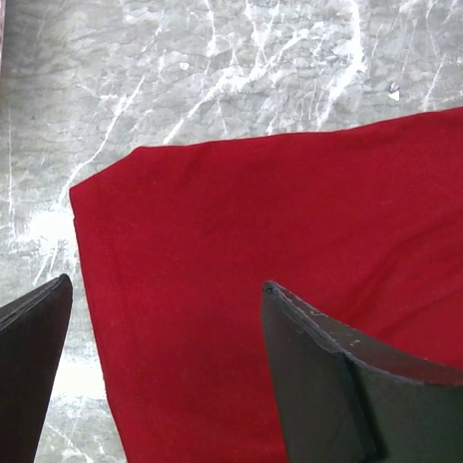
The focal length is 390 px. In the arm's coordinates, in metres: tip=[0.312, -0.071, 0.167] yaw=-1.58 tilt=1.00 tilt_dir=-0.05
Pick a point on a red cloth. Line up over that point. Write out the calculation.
Red cloth: pixel (373, 220)
Going straight down, the gripper lands at: (160, 287)
Gap right in the picture ≈ 0.168 m
Gap up in the picture ≈ 0.056 m
Picture right, in the arm's axes = (cos(yaw), sin(yaw)) = (cos(-1.58), sin(-1.58)) = (-0.009, -1.000)
Picture up, in the arm's axes = (-sin(yaw), cos(yaw)) = (1.000, -0.009)
Move = gap right * picture right + gap up * picture up = 0.168 * (-0.009, -1.000) + 0.056 * (1.000, -0.009) = (0.054, -0.169) m
Target = tip + move = (0.312, -0.071) + (0.054, -0.169) = (0.366, -0.240) m
Length of the move = sqrt(0.054^2 + (-0.169)^2) = 0.177 m
Already lined up (within 0.02 m)? 0.177 >= 0.02, so no
